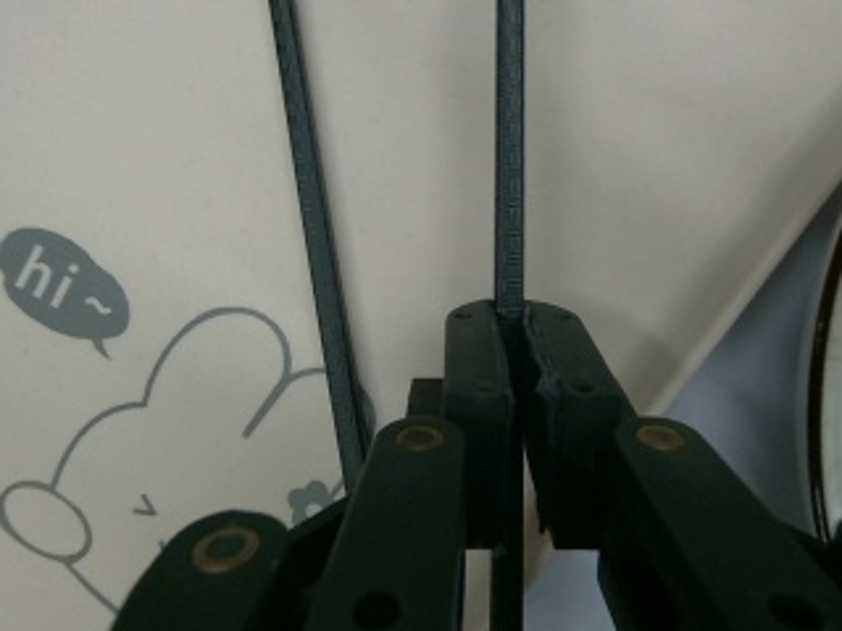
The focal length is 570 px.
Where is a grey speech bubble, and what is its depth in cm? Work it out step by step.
Pixel: (64, 290)
Opposite edges: (0, 243), (125, 331)
Size in pixels = √((125 − 0)² + (331 − 243)²) = 153 px
True size ≈ 3.4 cm
Depth = focal length × true size ÷ size in pixels = 570 × 3.4 ÷ 153 = 12.7 cm
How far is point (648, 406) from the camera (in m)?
0.11
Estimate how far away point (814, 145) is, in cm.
11.1
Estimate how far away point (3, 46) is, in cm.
12.3
